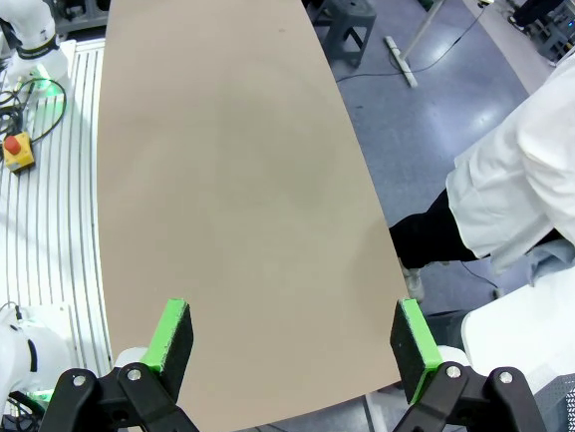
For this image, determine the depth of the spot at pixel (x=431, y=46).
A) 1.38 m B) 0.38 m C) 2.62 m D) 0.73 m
C) 2.62 m
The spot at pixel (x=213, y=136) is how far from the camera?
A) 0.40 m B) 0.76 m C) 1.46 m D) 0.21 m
B) 0.76 m
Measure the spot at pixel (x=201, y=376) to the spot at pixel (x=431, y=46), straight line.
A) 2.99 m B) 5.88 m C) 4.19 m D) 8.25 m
A) 2.99 m
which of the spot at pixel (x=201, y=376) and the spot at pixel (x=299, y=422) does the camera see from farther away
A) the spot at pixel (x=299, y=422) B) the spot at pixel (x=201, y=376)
A) the spot at pixel (x=299, y=422)
